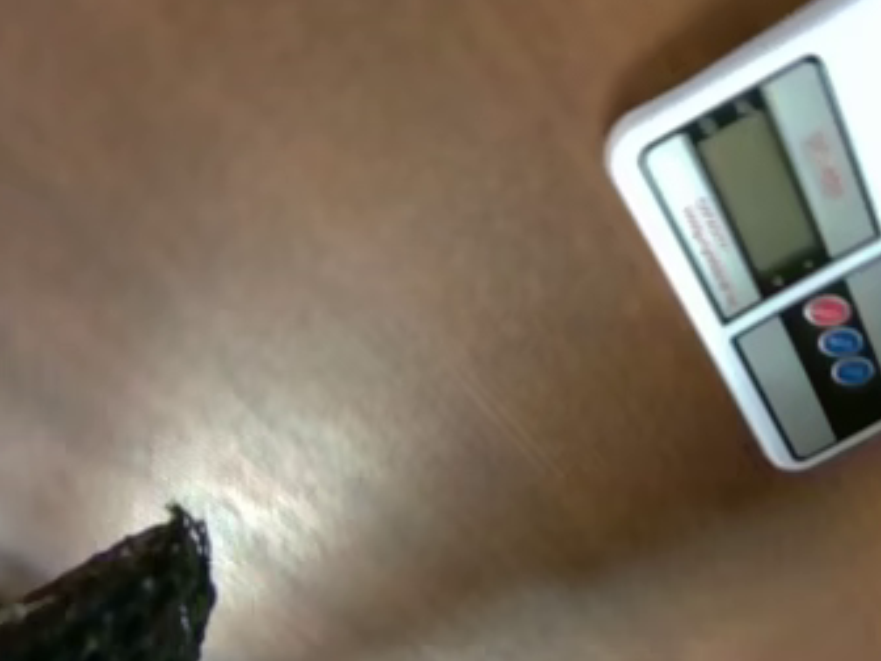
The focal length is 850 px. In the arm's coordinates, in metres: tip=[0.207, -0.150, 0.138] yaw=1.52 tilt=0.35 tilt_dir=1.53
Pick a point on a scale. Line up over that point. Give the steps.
Scale: pixel (850, 208)
Where the gripper would land: (368, 169)
Offset right in the picture ≈ 0.135 m
Offset up in the picture ≈ -0.019 m
Picture right, in the arm's axes = (cos(yaw), sin(yaw)) = (cos(1.52), sin(1.52)) = (0.051, 0.999)
Picture up, in the arm's axes = (-sin(yaw), cos(yaw)) = (-0.999, 0.051)
Move = offset right · picture right + offset up · picture up = 0.135 · (0.051, 0.999) + (-0.019) · (-0.999, 0.051) = (0.026, 0.134) m
New position = tip + move = (0.207, -0.150) + (0.026, 0.134) = (0.233, -0.016) m
Length of the move = √(0.026² + 0.134²) = 0.136 m
Already lined up (within 0.02 m)? 0.136 ≥ 0.02, so no
